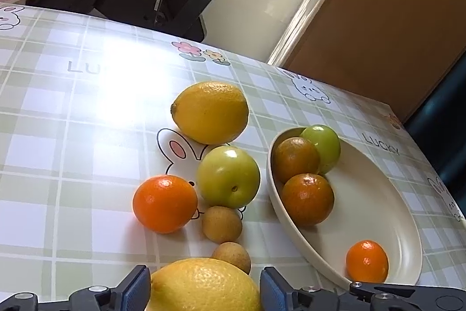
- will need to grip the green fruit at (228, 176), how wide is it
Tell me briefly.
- Maybe 1.8 in.
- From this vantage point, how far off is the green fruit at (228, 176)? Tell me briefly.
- Estimated at 8.9 in.
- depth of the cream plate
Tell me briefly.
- Roughly 13.1 in.
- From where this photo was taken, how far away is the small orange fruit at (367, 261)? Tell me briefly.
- I'd estimate 9.5 in.
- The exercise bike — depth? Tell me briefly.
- The camera is 36.2 in from the exercise bike.
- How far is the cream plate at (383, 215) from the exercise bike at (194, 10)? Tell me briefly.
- They're about 33.7 in apart.
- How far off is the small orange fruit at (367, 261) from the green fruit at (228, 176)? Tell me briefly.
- 5.1 in or so.
